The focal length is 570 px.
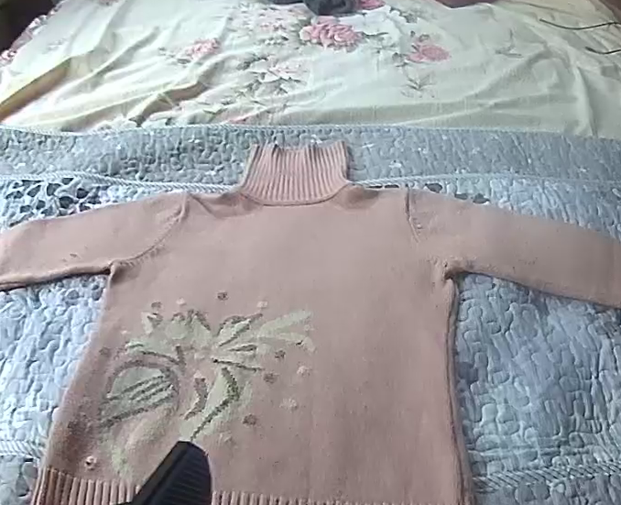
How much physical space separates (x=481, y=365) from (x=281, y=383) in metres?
0.216

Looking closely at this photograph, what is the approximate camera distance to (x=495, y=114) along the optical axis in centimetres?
98.3

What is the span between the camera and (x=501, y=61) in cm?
115.0

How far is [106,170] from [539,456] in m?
0.784

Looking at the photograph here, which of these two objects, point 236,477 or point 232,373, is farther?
point 232,373

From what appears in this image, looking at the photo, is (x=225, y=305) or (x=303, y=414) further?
(x=225, y=305)

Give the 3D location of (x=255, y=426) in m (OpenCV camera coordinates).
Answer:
(-0.060, 0.173, 0.551)

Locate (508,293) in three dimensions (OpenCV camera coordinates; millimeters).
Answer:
(239, 49, 651)

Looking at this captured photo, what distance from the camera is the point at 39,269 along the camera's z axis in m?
0.736

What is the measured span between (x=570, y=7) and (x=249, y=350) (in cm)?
138.6

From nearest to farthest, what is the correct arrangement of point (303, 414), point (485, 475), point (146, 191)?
point (485, 475), point (303, 414), point (146, 191)

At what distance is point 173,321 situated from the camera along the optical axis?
665 millimetres

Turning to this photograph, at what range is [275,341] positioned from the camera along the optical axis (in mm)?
634

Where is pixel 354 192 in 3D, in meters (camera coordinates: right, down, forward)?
(0.064, -0.090, 0.836)

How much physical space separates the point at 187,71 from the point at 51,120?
30.5 centimetres

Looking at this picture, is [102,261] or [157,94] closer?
[102,261]

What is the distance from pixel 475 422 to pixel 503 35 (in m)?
1.059

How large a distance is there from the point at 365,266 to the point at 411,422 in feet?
0.762

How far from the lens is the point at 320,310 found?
2.176 feet

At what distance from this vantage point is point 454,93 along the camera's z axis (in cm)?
105.3

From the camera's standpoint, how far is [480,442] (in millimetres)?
517

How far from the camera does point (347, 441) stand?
0.534 m

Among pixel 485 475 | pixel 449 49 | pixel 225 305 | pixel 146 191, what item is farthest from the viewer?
pixel 449 49
